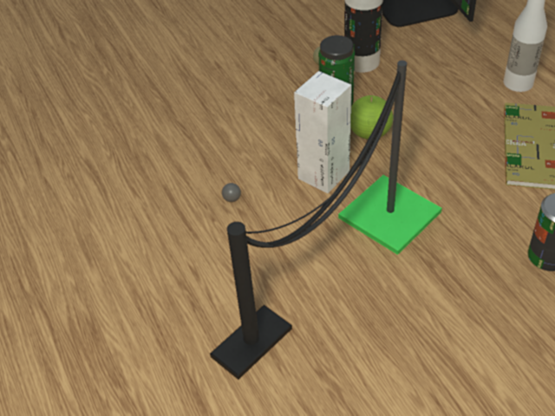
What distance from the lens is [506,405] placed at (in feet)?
3.508

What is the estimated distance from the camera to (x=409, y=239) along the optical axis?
4.165ft

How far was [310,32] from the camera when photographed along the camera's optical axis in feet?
5.622

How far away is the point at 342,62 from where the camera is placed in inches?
56.43

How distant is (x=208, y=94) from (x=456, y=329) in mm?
724

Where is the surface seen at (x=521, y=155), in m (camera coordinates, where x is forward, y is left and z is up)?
(1.393, -0.447, 0.096)

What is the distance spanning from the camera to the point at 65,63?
5.501 ft

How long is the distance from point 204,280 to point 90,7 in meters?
0.884

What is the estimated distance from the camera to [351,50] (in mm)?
1432

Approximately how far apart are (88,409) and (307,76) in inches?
32.37

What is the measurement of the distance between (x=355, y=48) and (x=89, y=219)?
0.634 m

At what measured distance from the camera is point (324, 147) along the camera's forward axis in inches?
50.90

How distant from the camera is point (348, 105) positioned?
1.283 meters

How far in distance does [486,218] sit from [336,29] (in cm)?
62.6

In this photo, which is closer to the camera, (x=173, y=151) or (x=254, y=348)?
(x=254, y=348)

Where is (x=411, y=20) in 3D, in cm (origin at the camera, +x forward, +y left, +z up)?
(171.0, -30.0, 42.0)

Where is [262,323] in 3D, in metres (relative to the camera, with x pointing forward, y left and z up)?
(1.168, 0.023, -0.176)

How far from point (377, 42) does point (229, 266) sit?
59.9 centimetres

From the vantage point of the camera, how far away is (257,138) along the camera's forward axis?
148.0 cm
